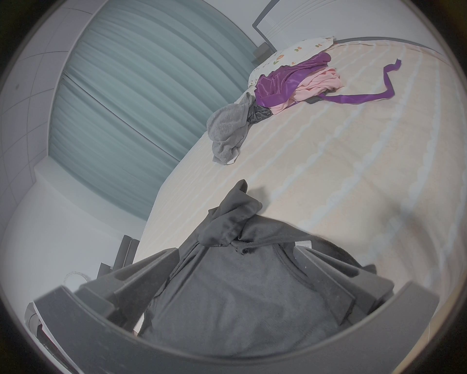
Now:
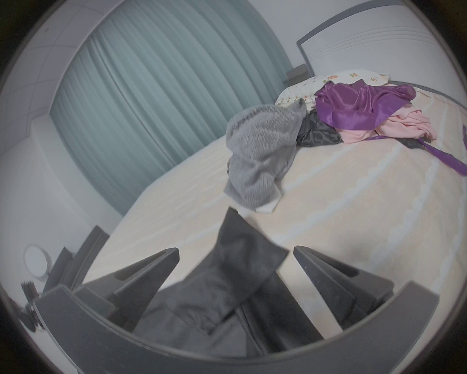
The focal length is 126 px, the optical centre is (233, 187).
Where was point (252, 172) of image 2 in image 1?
[219, 146]
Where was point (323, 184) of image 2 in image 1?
[255, 142]
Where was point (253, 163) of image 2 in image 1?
[219, 142]
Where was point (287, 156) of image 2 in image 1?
[242, 133]
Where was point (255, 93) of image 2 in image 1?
[230, 81]
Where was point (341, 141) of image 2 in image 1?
[272, 114]
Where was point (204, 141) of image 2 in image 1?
[198, 134]
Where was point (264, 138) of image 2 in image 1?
[224, 128]
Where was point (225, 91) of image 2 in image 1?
[203, 86]
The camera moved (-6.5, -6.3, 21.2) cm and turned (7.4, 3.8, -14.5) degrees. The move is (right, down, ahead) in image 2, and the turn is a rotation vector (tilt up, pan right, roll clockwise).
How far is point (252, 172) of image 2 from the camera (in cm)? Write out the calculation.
Same point in image 1: (219, 146)
Lens distortion: small
With the camera's turn undone = (219, 146) rotated by (-7.4, -3.8, 14.5) degrees = (220, 160)
Parallax in x = 220 − 252 = -32 px
Pixels from centre = 220 − 233 = -13 px
Depth = (focal length × move right − pixels from centre × move ahead) ÷ parallax = (126 × (-6.5) − (-13) × 21.2) ÷ (-32) = (-819 − (-275.6)) ÷ (-32) = -543.4 ÷ (-32) = 17.0 cm
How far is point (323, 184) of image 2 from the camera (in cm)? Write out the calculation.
Same point in image 1: (255, 142)
Lens distortion: too large to triangulate
Depth by eye ≈ 15.9 cm
